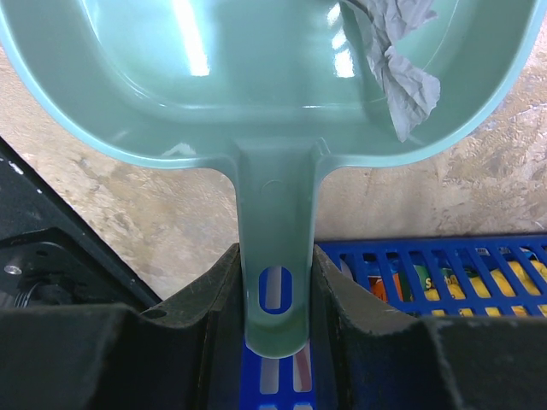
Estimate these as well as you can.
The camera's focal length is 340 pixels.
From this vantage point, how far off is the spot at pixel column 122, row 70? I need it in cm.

11.4cm or so.

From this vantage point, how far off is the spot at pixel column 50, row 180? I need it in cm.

17.5cm or so.

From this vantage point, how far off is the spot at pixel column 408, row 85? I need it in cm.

11.2cm or so.

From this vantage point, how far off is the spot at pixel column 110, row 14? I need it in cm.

10.6cm or so.

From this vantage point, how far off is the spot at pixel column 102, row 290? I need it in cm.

24.3cm or so.

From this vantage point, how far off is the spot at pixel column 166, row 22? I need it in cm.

10.9cm or so.

